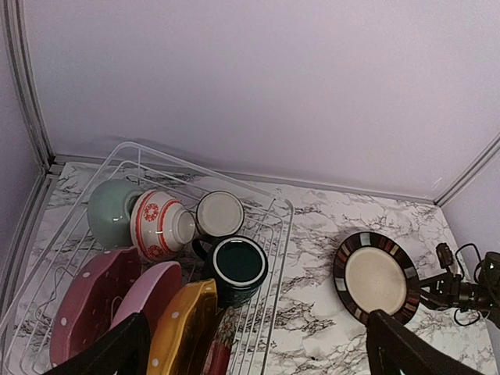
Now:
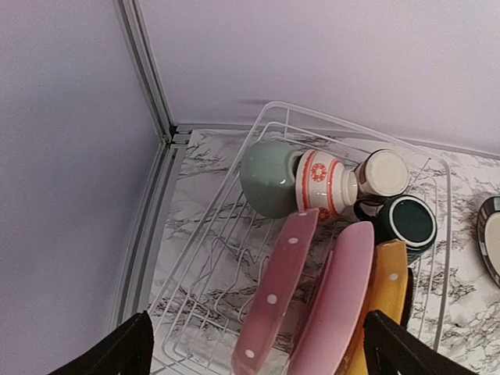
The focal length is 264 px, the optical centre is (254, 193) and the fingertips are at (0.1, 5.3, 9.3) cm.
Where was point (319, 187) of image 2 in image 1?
[150, 225]
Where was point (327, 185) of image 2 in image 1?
[158, 224]
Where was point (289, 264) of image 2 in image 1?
[78, 294]
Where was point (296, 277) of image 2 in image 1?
[81, 306]
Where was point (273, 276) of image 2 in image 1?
[67, 303]
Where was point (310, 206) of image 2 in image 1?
[142, 243]
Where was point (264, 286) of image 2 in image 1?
[60, 311]
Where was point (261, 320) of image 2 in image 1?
[57, 338]
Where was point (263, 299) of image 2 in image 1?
[58, 321]
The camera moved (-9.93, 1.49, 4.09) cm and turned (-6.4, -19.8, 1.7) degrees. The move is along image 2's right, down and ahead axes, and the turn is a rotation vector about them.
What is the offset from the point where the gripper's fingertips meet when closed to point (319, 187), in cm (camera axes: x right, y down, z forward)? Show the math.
Match in image 1: (150, 225)
Lens distortion: too large to triangulate
Estimated depth ≈ 32.9 cm
Right of the camera = (x - centre x) * depth / focal length = (319 - 254) * 32.9 / 264 = 8.1 cm
Down from the camera = (y - centre y) * depth / focal length = (187 - 193) * 32.9 / 264 = -0.7 cm
Offset = (right, down, depth) - fingertips = (8.1, -0.7, 32.9) - (0.1, 5.3, 9.3) = (8.0, -6.0, 23.6) cm
Is that point where the fingertips would close? no
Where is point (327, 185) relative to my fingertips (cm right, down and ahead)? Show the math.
Match in image 1: (158, 224)
Lens distortion: too large to triangulate
Estimated depth ≈ 32.9 cm
Right of the camera ≈ 9.3 cm
Down from the camera ≈ -1.0 cm
Offset = (right, down, depth) - fingertips = (9.3, -1.0, 32.9) - (0.1, 5.3, 9.3) = (9.2, -6.3, 23.6) cm
Is that point where the fingertips would close? no
